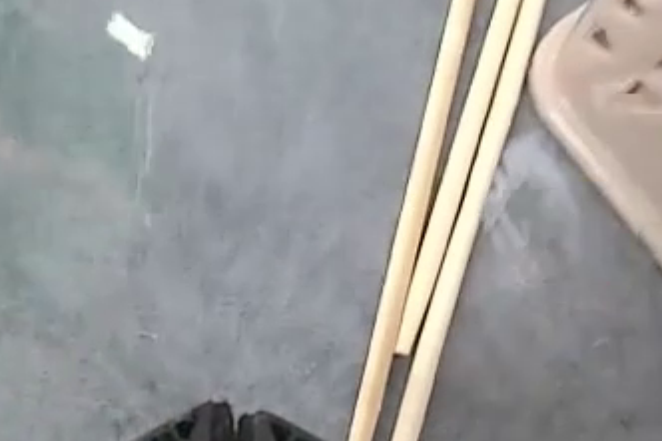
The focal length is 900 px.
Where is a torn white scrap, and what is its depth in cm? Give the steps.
Location: (120, 26)
Edge pixels: (109, 22), (151, 50)
Span in pixels = √((151 − 109)² + (50 − 22)²) = 50 px
Real span ≈ 1.2 cm
Depth = focal length × real span ÷ span in pixels = 900 × 1.2 ÷ 50 = 21.6 cm
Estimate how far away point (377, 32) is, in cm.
23.0
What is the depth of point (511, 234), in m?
0.22
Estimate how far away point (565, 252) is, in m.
0.22
